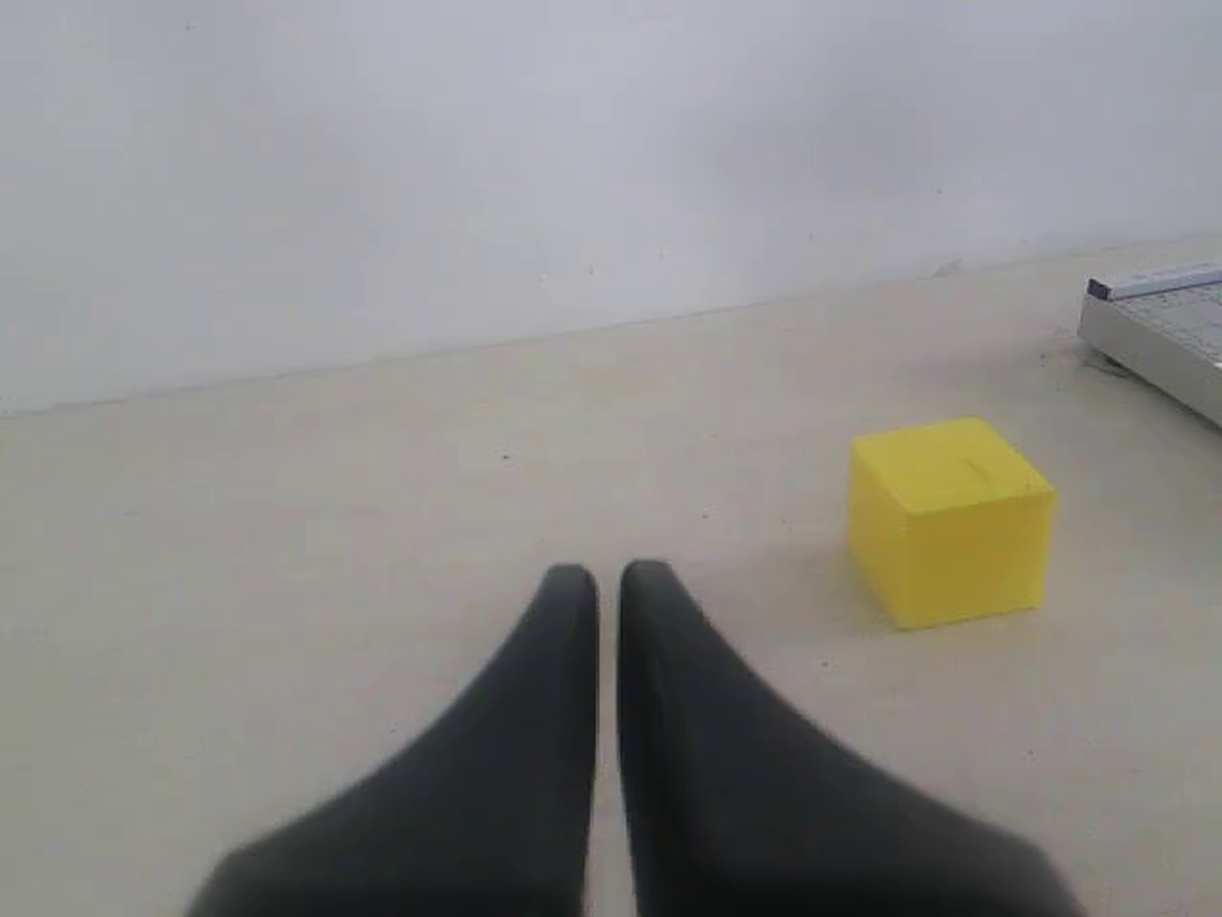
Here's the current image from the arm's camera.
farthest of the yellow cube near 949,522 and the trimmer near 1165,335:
trimmer
